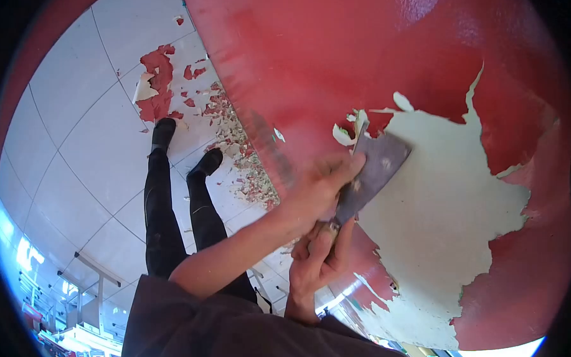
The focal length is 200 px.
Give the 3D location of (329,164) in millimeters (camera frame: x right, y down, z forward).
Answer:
(53, -17, 228)

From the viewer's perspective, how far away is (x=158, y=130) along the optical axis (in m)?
0.84

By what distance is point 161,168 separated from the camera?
0.81 meters

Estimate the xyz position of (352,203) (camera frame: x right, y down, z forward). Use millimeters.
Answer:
(75, 28, 208)

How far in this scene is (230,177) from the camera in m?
1.24

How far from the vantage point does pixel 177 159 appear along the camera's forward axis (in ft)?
3.24

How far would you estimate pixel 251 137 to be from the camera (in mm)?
1108

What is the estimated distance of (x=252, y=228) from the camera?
22.3 centimetres

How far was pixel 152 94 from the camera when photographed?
2.393 feet

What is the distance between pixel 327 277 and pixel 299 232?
0.242 ft

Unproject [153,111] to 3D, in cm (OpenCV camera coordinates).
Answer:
(-67.1, -33.7, 78.0)

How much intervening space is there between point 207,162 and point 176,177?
0.22 meters

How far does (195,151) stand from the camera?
1.04 meters

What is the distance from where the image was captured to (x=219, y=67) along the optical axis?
0.83 meters
